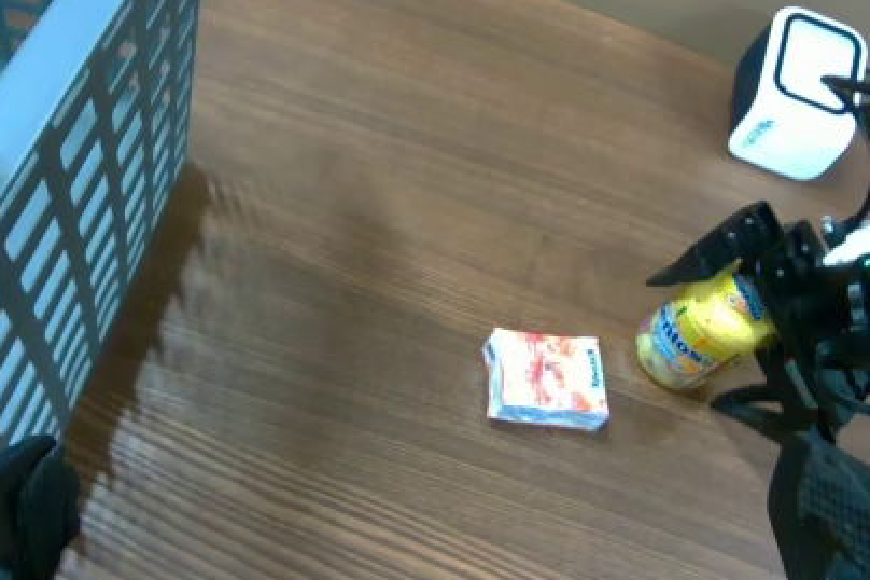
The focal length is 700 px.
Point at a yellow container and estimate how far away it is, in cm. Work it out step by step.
Position in the image: (711, 324)
Endpoints: (679, 295), (723, 367)
Size in pixels = sqrt((723 - 679)**2 + (367 - 295)**2) = 84 px
Real size ~ 5.3 cm
Depth = focal length * real size / size in pixels = 700 * 5.3 / 84 = 44.2 cm
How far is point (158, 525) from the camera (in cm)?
36.4
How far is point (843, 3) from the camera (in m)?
0.624
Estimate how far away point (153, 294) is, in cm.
43.1
